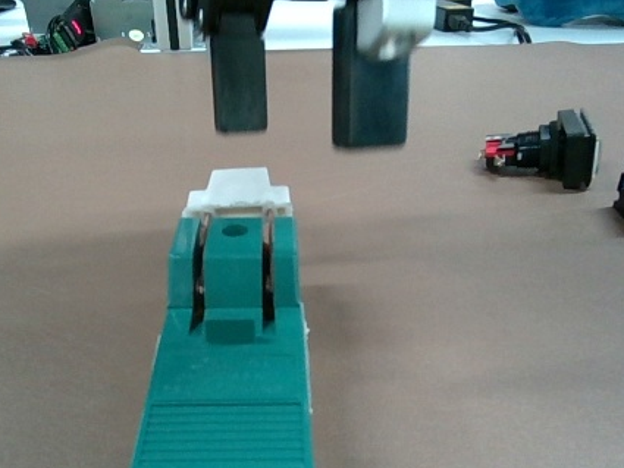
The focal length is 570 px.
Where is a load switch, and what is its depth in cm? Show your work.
Position in the image: (228, 393)
Edges: (154, 368), (309, 364)
Size in the image = √((309 - 154)² + (368 - 364)²) = 155 px
Real size ≈ 4.3 cm
Distance from the camera = focal length · real size / size in the image = 570 · 4.3 / 155 = 15.8 cm
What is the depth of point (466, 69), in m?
0.583
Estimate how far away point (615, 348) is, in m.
0.211
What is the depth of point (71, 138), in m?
0.413
